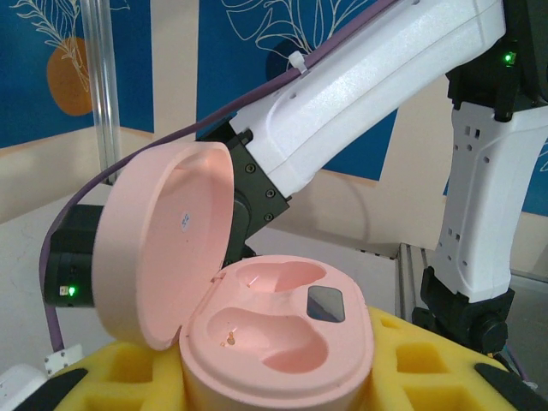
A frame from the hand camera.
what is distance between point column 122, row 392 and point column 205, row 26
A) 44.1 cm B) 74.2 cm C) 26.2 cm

B

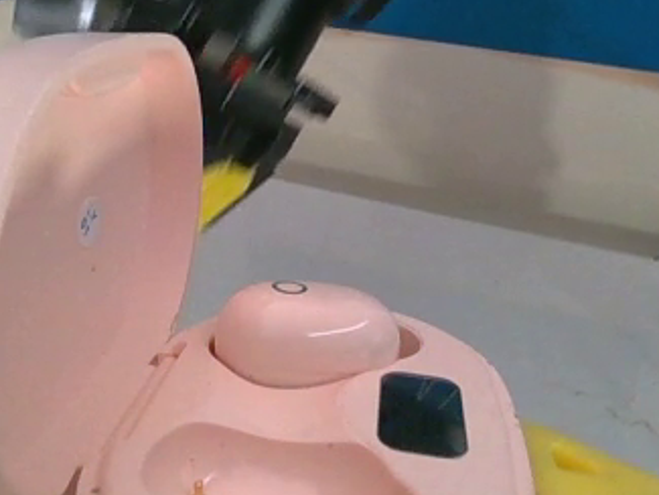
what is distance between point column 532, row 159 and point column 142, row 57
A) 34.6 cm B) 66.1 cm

B

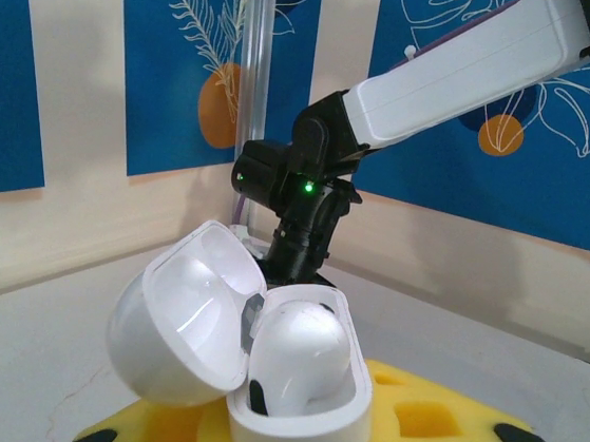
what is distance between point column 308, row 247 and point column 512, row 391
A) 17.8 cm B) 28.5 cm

B

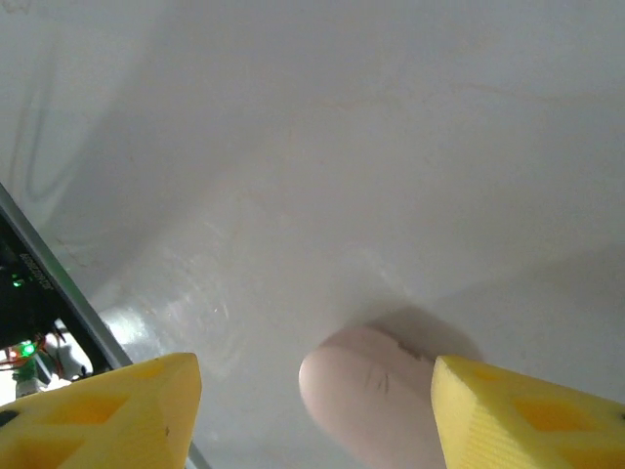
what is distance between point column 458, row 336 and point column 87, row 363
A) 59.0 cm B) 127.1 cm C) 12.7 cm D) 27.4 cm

D

